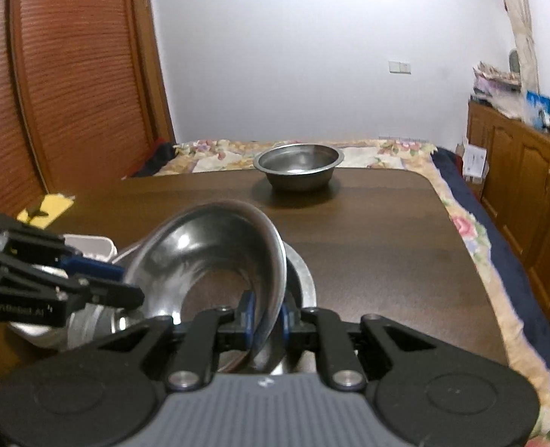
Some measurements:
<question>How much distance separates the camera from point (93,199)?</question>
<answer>roughly 0.47 metres</answer>
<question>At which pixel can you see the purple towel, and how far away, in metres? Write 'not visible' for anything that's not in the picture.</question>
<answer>not visible</answer>
